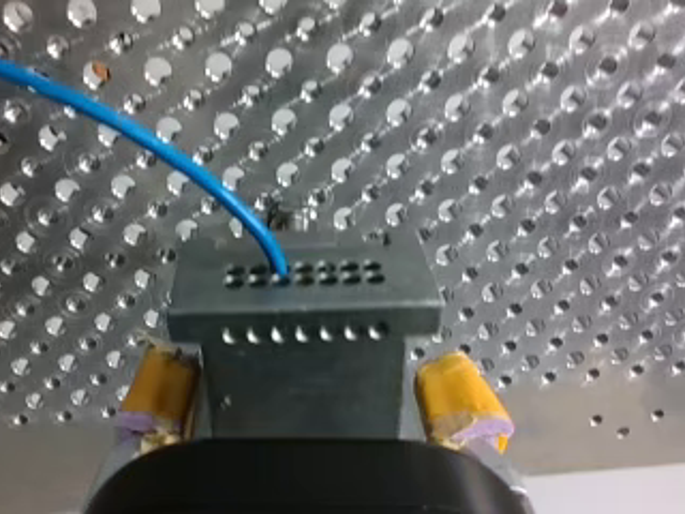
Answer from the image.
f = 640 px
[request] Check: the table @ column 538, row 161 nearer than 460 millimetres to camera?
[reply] Yep
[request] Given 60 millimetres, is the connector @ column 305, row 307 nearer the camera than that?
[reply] Nope
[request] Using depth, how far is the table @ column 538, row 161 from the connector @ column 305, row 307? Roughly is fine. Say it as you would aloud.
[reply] One hundred fifty-six millimetres
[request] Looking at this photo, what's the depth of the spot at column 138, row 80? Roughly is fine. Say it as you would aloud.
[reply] Two hundred twelve millimetres
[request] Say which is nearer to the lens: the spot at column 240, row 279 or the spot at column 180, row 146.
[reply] The spot at column 240, row 279
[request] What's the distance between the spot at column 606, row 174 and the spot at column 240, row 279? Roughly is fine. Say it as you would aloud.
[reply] One hundred seventy-seven millimetres
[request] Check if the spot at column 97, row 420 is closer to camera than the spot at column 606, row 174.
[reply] Nope
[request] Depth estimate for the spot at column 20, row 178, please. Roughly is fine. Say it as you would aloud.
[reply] Two hundred twenty-five millimetres
